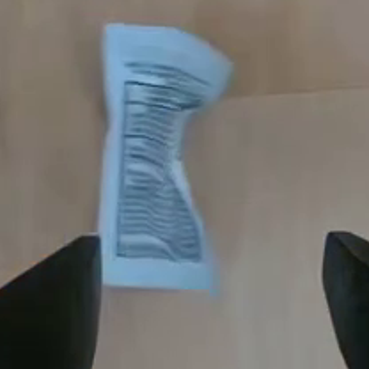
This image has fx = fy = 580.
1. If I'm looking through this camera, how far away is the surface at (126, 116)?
~0.132 m.
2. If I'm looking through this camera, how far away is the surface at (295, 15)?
~0.128 m.
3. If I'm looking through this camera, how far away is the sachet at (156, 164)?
~0.136 m.
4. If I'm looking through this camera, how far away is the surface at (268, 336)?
~0.151 m.
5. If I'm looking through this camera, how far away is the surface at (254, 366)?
~0.153 m.
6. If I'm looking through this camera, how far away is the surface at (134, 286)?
~0.145 m.
